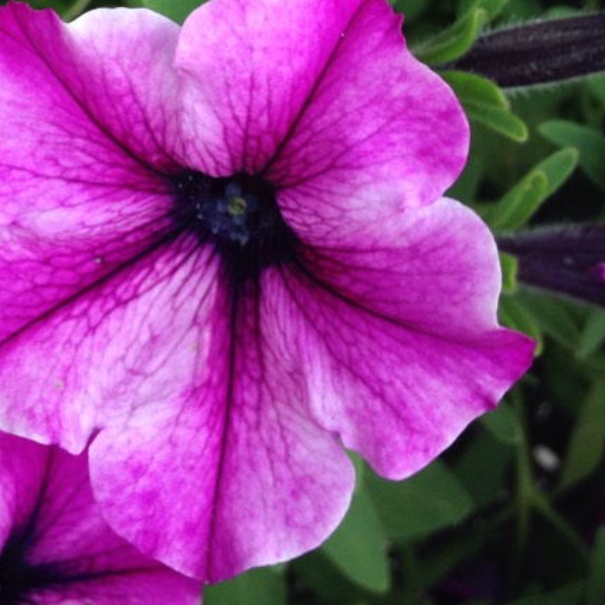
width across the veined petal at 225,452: 0.03 m
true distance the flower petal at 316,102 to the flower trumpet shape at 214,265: 0.03 m
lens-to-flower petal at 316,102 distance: 0.20 m
